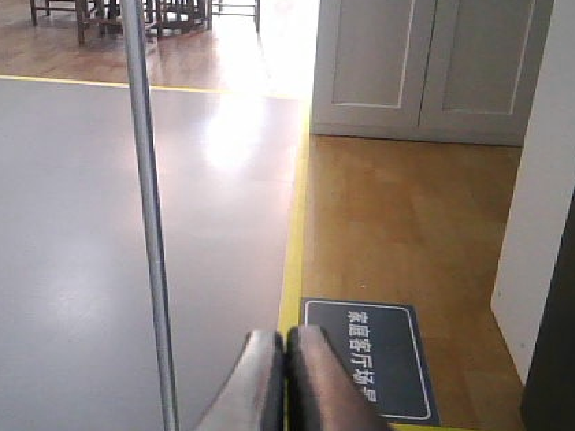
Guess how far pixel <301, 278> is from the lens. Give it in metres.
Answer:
1.91 meters
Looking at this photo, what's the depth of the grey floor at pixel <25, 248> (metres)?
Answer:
2.02 meters
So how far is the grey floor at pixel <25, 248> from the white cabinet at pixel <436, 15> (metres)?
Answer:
1.80 meters
